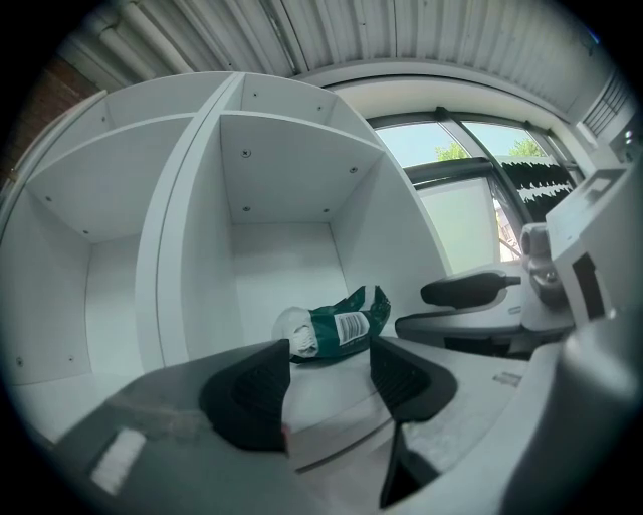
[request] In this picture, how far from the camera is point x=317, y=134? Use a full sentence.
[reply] The depth of point x=317, y=134 is 17.6 cm.
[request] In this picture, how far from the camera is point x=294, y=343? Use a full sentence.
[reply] The depth of point x=294, y=343 is 11.5 cm.
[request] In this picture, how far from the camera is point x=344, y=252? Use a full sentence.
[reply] The depth of point x=344, y=252 is 37.2 cm.
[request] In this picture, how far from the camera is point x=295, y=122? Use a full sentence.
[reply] The depth of point x=295, y=122 is 15.3 cm.
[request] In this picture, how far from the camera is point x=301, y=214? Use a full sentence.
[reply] The depth of point x=301, y=214 is 35.7 cm.
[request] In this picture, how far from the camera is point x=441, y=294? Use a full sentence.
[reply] The depth of point x=441, y=294 is 13.9 cm.
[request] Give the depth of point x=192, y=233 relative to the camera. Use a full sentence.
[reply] The scene depth at point x=192, y=233 is 8.5 cm.
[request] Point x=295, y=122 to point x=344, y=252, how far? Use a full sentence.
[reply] The real-world distance between point x=295, y=122 and point x=344, y=252 is approximately 28.4 cm.
